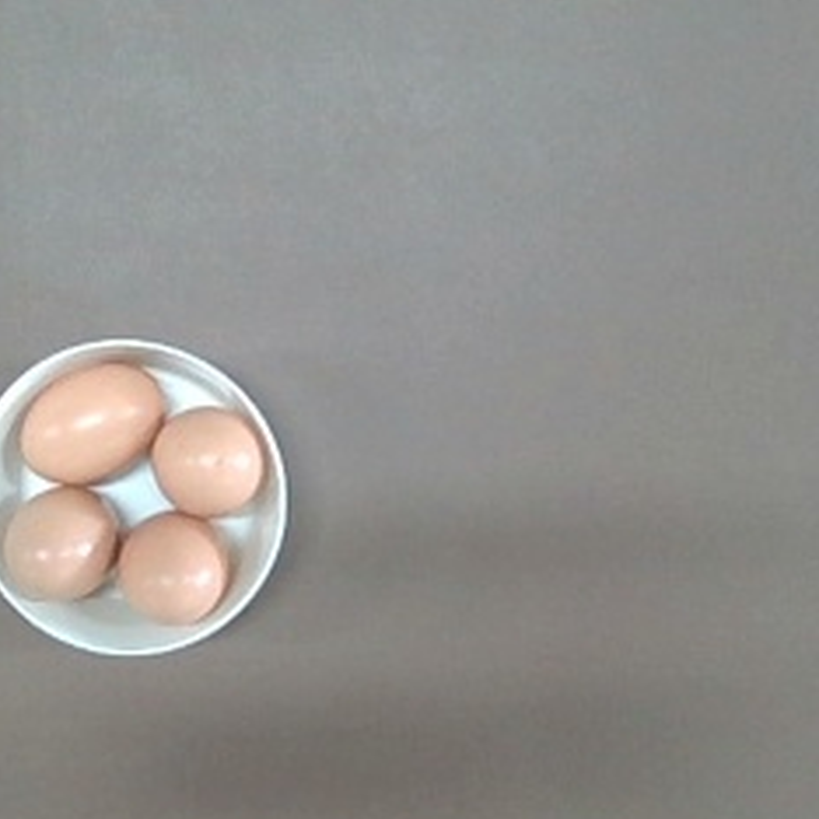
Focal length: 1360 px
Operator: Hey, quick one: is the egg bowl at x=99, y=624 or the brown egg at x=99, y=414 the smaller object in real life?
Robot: the brown egg
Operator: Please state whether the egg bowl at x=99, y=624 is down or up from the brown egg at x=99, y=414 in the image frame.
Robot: down
